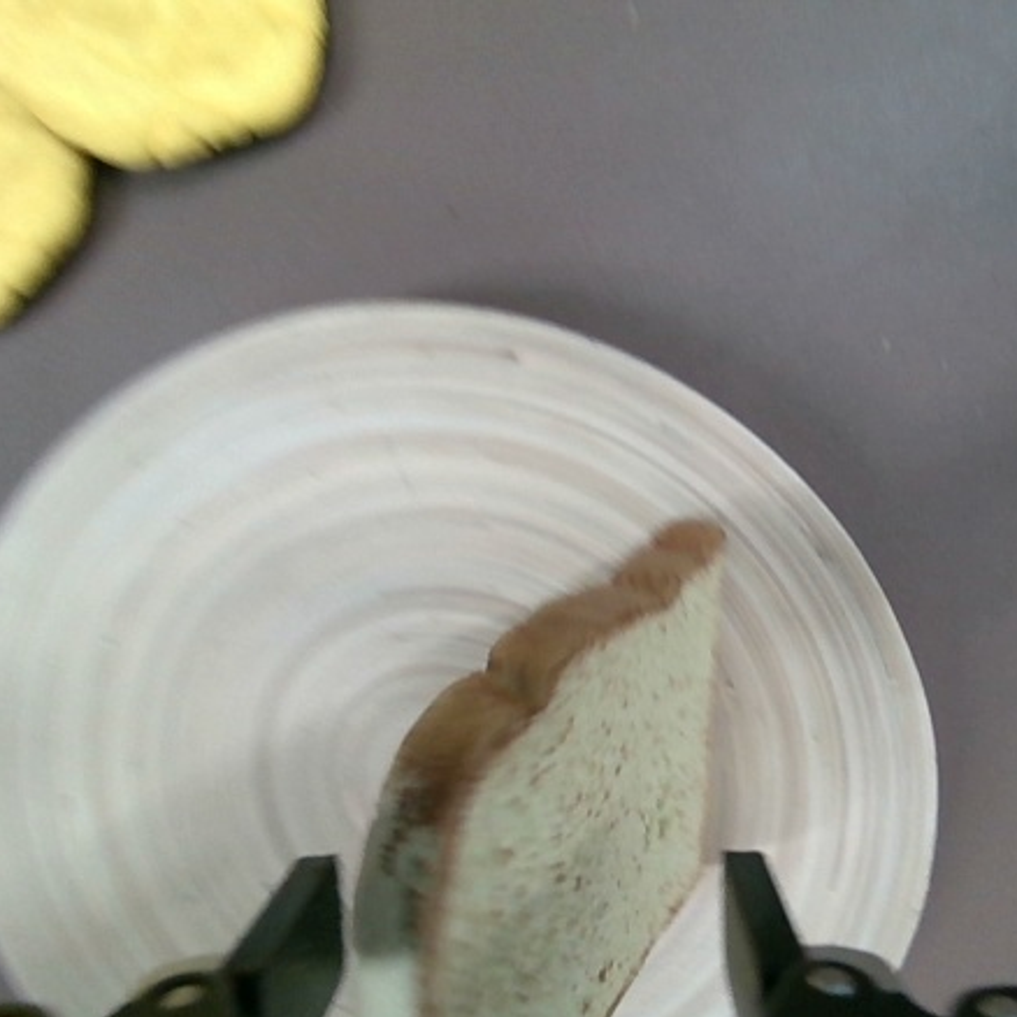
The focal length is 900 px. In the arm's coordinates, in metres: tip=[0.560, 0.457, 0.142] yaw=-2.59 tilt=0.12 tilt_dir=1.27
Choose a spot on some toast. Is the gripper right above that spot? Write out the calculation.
Toast: at (551, 837)
Spot straight below the gripper: (531, 888)
Offset right in the image ≈ 0.004 m
Offset up in the image ≈ 0.012 m
Image right, in the arm's axes = (cos(yaw), sin(yaw)) = (cos(-2.59), sin(-2.59)) = (-0.852, -0.524)
Image up, in the arm's axes = (-sin(yaw), cos(yaw)) = (0.524, -0.852)
Move = offset right * image right + offset up * image up = 0.004 * (-0.852, -0.524) + 0.012 * (0.524, -0.852) = (0.003, -0.012) m
Target = tip + move = (0.560, 0.457) + (0.003, -0.012) = (0.563, 0.445) m
Length of the move = sqrt(0.003^2 + (-0.012)^2) = 0.012 m
Lined up (within 0.02 m)? 0.012 < 0.02, so yes
